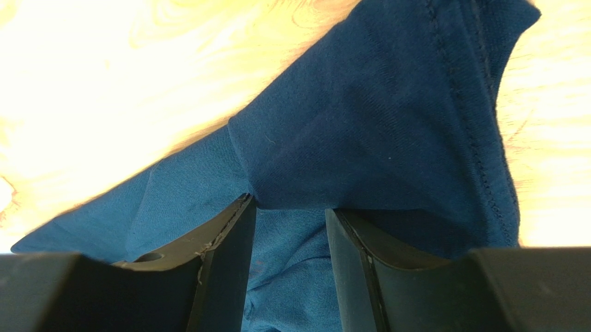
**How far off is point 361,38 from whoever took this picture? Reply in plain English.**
That's 0.099 metres.

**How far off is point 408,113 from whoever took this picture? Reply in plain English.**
That's 0.102 metres.

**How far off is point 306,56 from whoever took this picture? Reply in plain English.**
That's 0.112 metres.

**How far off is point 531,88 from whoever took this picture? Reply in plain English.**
That's 0.090 metres.

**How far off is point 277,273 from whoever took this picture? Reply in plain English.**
That's 0.183 metres.

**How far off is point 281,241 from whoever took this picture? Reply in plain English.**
That's 0.163 metres.

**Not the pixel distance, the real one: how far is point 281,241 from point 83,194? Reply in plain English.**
roughly 0.228 metres

